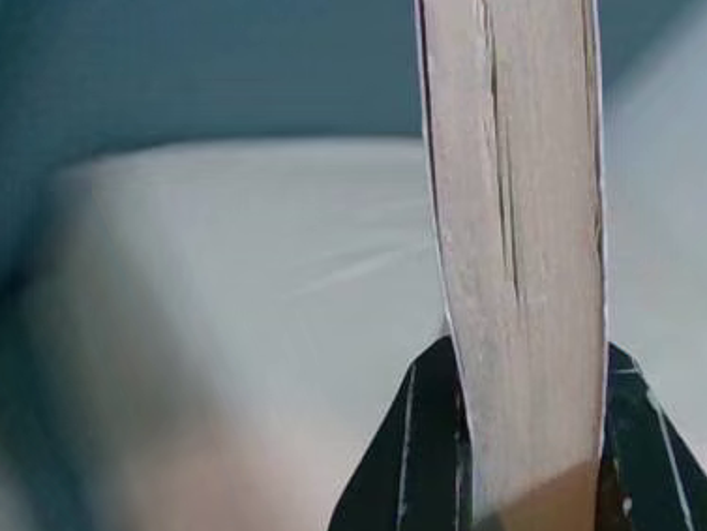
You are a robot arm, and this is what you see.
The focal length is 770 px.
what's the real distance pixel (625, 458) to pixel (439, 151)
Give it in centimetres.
3.6 cm
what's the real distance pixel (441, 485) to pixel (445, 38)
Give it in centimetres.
4.5 cm
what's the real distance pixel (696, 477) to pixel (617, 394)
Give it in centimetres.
1.2 cm
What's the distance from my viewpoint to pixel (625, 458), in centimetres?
7.1 cm
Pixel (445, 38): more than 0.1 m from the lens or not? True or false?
false
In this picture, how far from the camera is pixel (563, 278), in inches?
3.0 in
